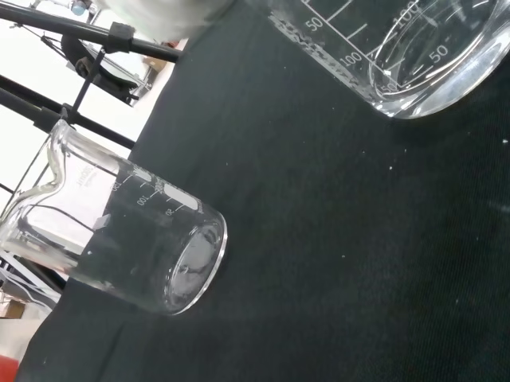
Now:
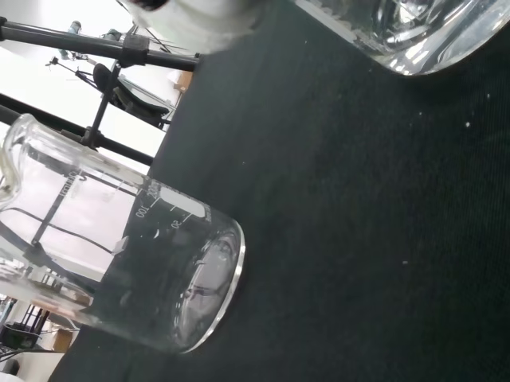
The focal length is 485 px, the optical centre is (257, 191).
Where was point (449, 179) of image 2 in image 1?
[377, 202]
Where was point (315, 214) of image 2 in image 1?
[285, 215]
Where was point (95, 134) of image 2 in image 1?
[74, 113]
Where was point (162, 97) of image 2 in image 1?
[131, 71]
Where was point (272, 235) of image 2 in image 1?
[250, 228]
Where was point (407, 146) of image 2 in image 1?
[353, 174]
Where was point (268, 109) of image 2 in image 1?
[250, 120]
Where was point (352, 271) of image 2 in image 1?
[309, 259]
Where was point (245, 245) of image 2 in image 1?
[227, 234]
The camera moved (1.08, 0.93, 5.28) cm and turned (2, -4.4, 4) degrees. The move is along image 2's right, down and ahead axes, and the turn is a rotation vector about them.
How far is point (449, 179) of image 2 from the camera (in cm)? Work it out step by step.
Match in image 1: (377, 202)
Lens distortion: small
Without the rotation = (377, 202) rotated by (-2, 4.4, -4) degrees = (419, 209)
Shift in x = 419 - 449 = -30 px
Pixels from centre = 419 - 257 = 162 px
Depth = (focal length × move right - pixels from centre × move ahead) / shift = (485 × 1.08 - 162 × 5.28) / (-30) = (523.8 - 855.36) / (-30) = -331.56 / (-30) = 11.1 cm
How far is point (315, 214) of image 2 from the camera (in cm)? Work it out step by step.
Match in image 1: (285, 215)
Lens distortion: small
Without the rotation = (285, 215) rotated by (-2, 4.4, -4) degrees = (325, 229)
Shift in y = 229 - 214 = 15 px
Pixels from centre = 229 - 191 = 38 px
Depth = (focal length × move down - pixels from centre × move ahead) / shift = (485 × 0.93 - 38 × 5.28) / 15 = (451.05 - 200.64) / 15 = 250.41 / 15 = 16.7 cm
